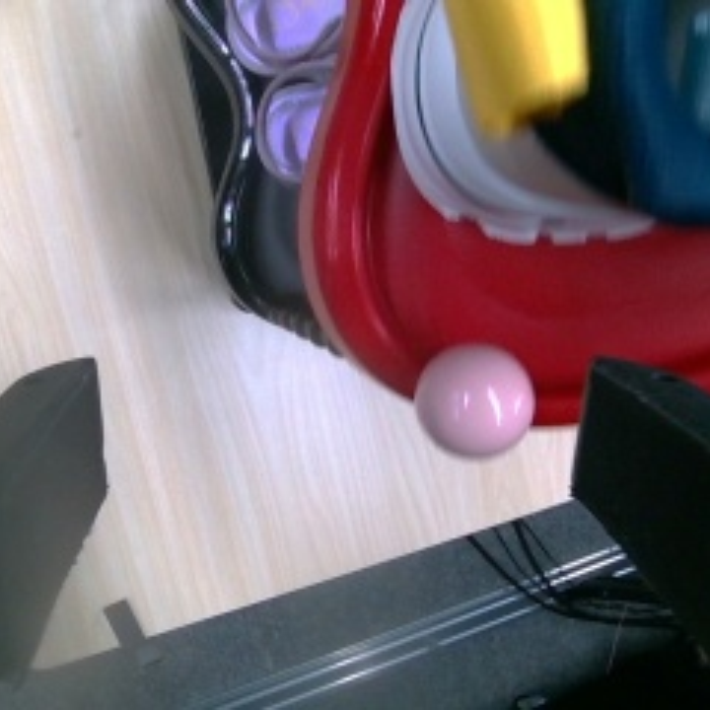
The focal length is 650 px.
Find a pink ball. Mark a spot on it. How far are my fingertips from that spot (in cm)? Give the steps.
Where the fingertips would meet: at (333, 391), depth ≈ 11.2 cm
Pink ball: at (474, 400), depth ≈ 16.6 cm
Forward = object depth - fingertip depth = 16.6 - 11.2 = 5.4 cm
Right of the fingertips ≈ 4.1 cm
Down from the fingertips ≈ 0.6 cm
Distance = sqrt(forward^2 + right^2 + down^2) = sqrt(5.4^2 + 4.1^2 + 0.6^2) = 6.8 cm
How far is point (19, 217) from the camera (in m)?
0.456
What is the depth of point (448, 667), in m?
1.320
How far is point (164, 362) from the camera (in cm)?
49.3
